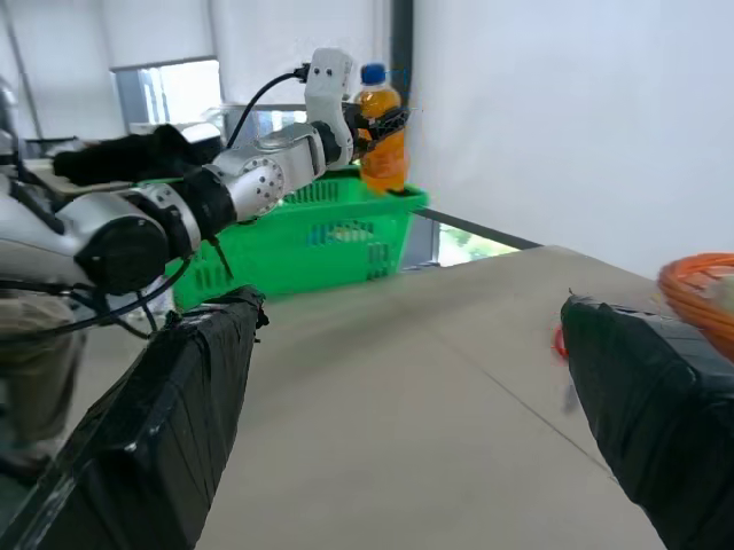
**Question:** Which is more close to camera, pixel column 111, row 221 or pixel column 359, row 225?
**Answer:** Pixel column 111, row 221

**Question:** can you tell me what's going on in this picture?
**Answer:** a robot arm is holding a bottle of orange liquid by a green plastic basket, with two black-wrapped gripper jaws in the foreground and a coil of orange cable off to the right.

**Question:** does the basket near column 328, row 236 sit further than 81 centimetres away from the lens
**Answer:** No

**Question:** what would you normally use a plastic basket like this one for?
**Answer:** holding or carrying items

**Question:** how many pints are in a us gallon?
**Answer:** 8 pints

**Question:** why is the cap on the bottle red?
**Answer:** it's not red, it's blue

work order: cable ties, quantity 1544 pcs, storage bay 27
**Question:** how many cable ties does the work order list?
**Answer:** the work order lists 1544 pcs of cable ties.

